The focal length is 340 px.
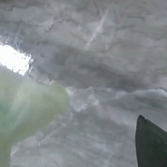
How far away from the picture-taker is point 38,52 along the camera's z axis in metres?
0.222

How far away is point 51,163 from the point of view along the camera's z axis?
9.51 inches

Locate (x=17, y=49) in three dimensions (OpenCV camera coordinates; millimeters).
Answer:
(-45, -23, 224)

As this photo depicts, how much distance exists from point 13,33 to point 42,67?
0.097ft

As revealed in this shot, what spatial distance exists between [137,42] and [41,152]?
0.339 ft

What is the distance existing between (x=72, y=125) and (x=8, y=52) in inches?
2.61

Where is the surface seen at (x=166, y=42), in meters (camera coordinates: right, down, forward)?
(0.050, -0.025, 0.206)

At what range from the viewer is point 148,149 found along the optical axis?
0.426ft

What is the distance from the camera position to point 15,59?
225mm

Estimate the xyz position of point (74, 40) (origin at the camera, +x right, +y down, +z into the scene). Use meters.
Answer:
(-0.006, -0.028, 0.215)

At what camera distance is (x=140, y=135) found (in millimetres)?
146

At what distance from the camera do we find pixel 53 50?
0.219 m

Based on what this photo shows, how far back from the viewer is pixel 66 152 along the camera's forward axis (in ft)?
0.778

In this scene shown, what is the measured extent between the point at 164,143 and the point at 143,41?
106 mm

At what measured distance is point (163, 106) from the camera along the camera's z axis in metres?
0.217

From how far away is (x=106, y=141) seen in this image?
0.230 metres

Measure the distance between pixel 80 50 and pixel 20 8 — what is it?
48 mm
